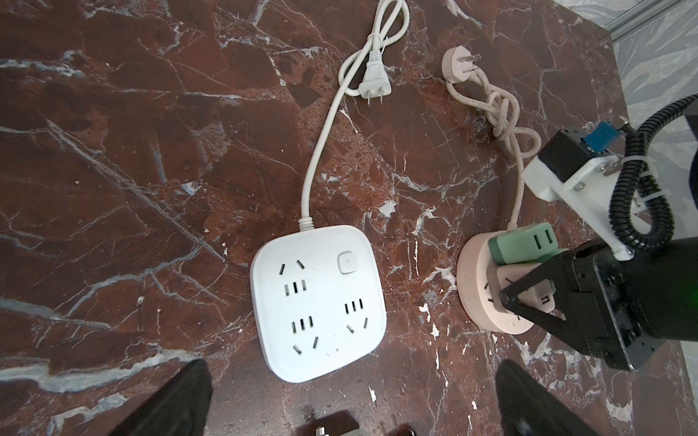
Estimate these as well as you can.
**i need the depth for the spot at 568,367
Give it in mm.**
355 mm

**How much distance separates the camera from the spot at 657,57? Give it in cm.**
54.7 cm

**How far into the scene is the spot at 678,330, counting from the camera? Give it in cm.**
16.4 cm

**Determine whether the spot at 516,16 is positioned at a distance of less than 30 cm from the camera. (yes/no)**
No

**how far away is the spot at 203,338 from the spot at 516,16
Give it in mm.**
579 mm

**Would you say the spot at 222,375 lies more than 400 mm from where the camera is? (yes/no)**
No

